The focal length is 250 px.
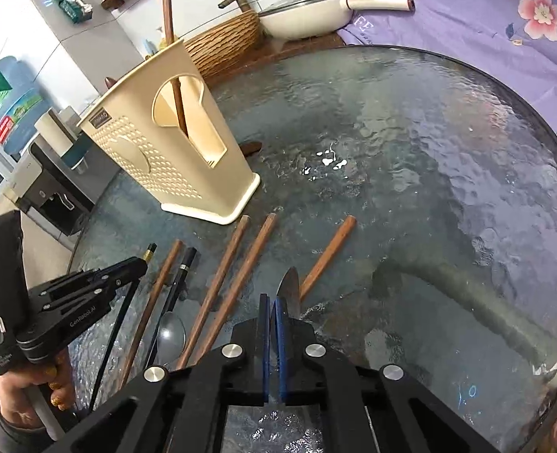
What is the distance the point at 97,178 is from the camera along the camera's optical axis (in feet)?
2.558

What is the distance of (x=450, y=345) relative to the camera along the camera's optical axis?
4.21 inches

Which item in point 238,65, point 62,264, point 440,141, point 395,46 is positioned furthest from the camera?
point 62,264

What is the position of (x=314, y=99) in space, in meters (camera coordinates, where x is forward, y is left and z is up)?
(0.320, -0.052, 0.178)

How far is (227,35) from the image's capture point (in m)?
0.559

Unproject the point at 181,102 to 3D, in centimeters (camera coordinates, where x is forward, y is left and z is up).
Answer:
(16.6, 7.3, 9.6)

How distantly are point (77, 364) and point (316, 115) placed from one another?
44.0 centimetres

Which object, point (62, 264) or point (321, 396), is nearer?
point (321, 396)

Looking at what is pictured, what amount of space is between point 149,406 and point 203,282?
15.9cm

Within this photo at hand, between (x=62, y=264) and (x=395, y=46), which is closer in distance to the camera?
(x=395, y=46)

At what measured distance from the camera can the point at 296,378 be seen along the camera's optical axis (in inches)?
2.66

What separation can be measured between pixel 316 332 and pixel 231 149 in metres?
0.161

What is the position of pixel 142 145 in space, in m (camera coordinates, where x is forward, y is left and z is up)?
(0.164, 0.102, 0.063)

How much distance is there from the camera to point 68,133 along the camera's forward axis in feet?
1.873

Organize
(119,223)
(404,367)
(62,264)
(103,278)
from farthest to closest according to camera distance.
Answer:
(62,264), (119,223), (103,278), (404,367)

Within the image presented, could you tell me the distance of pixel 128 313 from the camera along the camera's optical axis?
21.6cm

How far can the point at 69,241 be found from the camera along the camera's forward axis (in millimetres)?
868

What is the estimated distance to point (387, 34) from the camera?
1.491 feet

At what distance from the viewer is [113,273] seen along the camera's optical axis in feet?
0.600

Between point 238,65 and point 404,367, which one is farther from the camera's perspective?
point 238,65

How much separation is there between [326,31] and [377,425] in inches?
30.44

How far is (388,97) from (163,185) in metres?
0.283

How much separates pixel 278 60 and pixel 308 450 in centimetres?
68.4
